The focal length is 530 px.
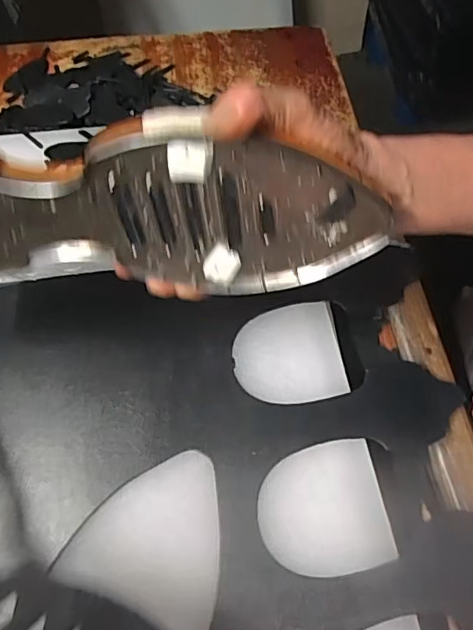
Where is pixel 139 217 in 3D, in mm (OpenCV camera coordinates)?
(-53, -58, 296)

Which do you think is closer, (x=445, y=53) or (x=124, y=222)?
(x=124, y=222)

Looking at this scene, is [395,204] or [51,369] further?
[51,369]

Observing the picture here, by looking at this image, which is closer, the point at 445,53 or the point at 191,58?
the point at 191,58

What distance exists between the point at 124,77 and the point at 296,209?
0.38 metres

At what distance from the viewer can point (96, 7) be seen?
1.42 metres

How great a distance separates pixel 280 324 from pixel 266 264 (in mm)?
101

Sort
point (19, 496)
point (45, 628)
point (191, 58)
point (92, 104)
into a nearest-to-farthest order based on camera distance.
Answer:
point (45, 628)
point (19, 496)
point (92, 104)
point (191, 58)

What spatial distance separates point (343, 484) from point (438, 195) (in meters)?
0.20

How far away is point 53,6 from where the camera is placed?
136.1 centimetres

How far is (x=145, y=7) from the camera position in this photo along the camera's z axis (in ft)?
4.89

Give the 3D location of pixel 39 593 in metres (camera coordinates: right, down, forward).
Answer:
(-0.098, 0.137, 0.301)

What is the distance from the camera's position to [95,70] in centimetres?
57.6

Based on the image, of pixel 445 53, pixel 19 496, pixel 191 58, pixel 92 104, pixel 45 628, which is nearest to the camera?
pixel 45 628

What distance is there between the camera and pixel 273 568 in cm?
34.6

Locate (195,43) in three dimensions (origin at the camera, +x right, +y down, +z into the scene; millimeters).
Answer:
(-49, -330, 599)

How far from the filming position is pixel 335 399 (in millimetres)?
384

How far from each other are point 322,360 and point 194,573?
0.16 meters

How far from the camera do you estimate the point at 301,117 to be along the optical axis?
10.68 inches

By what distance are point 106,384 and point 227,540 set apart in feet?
0.44

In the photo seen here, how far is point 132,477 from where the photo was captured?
369mm

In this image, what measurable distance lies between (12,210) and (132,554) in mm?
217

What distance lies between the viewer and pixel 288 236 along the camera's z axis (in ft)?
0.98
